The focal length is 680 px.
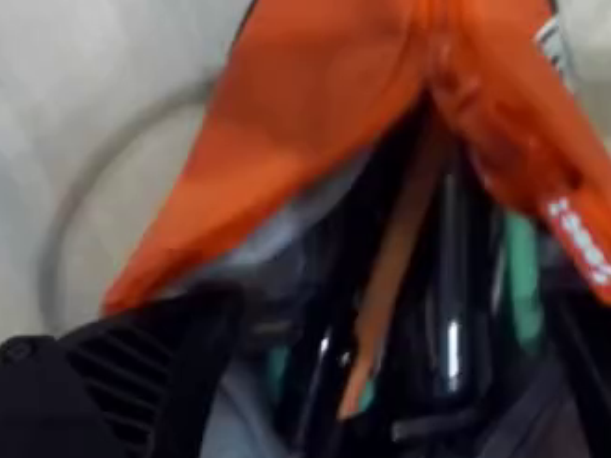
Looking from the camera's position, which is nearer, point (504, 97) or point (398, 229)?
point (504, 97)

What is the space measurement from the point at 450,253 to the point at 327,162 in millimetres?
50

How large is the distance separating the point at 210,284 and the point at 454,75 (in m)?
0.086

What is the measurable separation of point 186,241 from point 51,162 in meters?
0.090

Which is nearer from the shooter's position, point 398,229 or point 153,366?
point 153,366

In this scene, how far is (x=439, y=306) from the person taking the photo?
0.207 metres

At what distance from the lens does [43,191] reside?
0.252 meters

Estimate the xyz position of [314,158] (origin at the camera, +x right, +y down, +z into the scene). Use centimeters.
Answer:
(0.3, -1.9, 18.5)

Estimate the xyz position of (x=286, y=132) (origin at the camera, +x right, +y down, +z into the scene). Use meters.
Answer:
(-0.005, -0.027, 0.194)

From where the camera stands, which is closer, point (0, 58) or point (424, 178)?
point (424, 178)

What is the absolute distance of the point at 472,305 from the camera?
204 mm

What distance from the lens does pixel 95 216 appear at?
0.253 metres

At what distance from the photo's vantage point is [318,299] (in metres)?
0.214

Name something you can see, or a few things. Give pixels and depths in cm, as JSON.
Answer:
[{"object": "bag", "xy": [344, 89], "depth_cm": 18.8}, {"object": "orange pen", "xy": [392, 275], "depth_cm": 20.9}]

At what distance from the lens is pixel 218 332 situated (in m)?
0.170

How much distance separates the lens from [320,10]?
19.9cm

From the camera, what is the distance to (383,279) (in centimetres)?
21.0

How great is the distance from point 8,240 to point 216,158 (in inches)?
3.98
